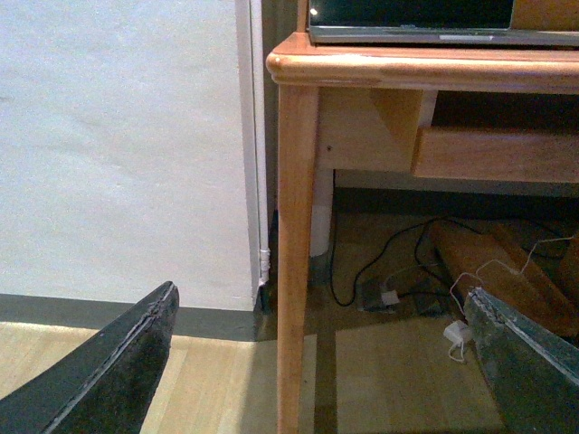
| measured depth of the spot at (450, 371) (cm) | 87 |
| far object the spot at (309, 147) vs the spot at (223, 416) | spot at (223, 416) |
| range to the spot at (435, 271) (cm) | 119 |
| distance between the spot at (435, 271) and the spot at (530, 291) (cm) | 30 |
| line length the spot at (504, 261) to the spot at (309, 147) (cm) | 95 |
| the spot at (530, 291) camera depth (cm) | 93 |
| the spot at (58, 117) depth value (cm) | 66 |
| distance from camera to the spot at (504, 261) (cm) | 105 |
